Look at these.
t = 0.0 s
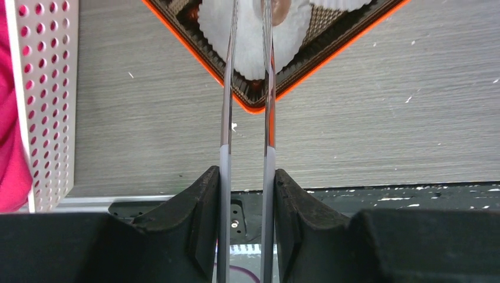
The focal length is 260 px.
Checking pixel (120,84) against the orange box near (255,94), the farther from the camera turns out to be pixel (120,84).
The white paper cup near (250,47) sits 24 cm from the camera.
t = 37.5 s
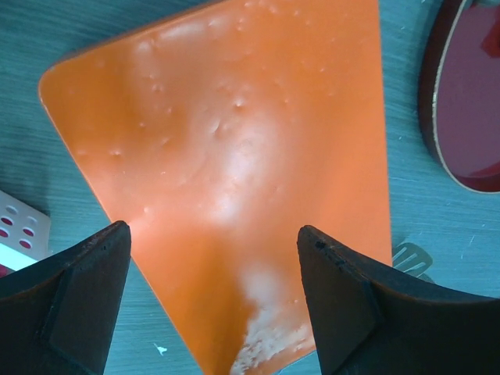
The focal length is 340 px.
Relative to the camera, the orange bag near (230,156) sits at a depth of 21 cm.
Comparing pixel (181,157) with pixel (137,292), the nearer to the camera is pixel (181,157).
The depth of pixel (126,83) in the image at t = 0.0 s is 28 cm.
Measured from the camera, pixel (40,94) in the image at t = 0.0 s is 23 cm away.
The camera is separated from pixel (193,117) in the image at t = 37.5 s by 19 cm.
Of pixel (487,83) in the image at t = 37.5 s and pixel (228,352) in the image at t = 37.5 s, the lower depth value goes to pixel (228,352) in the image at t = 37.5 s.
